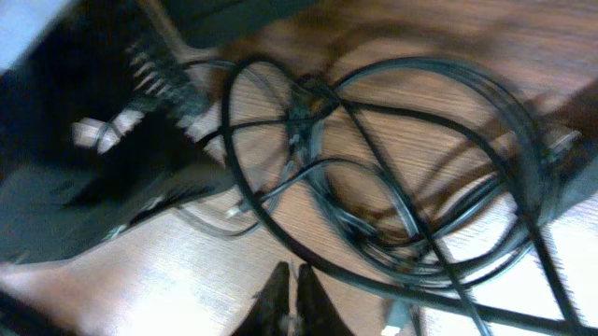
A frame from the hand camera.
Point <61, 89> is 10.0 cm above the table.
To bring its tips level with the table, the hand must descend 7.6 cm.
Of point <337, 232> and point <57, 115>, point <337, 232> is lower.
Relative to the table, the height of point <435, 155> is 0.0 cm.
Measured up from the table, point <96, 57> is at 8.6 cm.
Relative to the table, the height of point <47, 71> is 10.1 cm.
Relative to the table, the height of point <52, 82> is 10.2 cm.
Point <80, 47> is 8.9 cm above the table.
